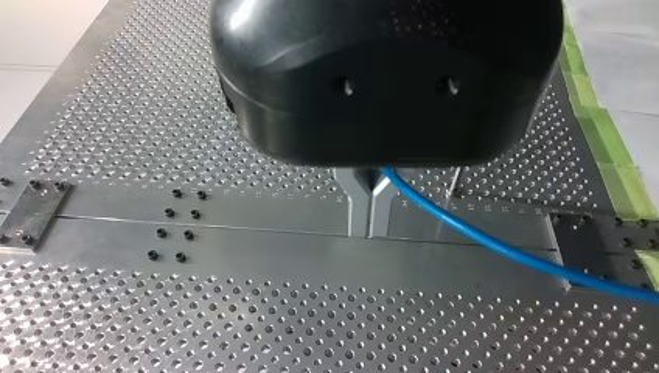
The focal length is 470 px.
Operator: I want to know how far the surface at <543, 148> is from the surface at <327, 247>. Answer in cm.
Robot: Roughly 33.7 cm in a straight line.
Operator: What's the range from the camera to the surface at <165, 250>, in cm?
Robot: 52.1 cm.
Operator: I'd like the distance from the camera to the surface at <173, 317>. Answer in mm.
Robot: It's roughly 470 mm from the lens.
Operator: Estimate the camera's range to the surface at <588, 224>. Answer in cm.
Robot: Somewhere near 55.5 cm.
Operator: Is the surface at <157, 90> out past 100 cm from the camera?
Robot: No
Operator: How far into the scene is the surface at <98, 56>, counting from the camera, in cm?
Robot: The camera is 75.7 cm from the surface at <98, 56>.
